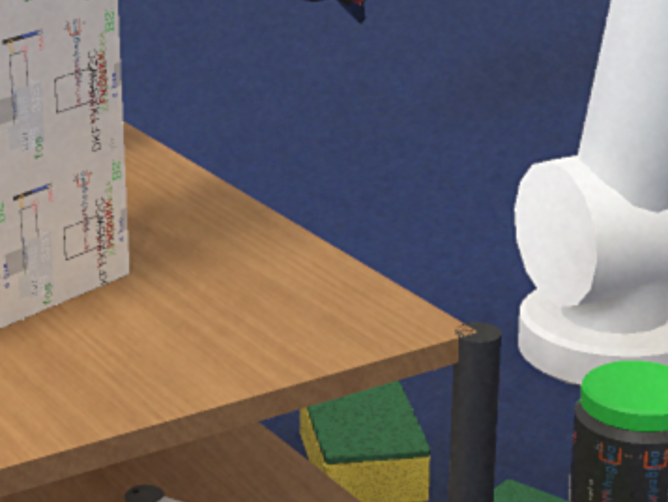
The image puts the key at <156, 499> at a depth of 3.1 feet.
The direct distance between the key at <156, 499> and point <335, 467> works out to 0.9 feet.
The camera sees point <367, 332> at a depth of 2.7 feet.
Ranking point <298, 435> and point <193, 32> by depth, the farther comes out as point <193, 32>.
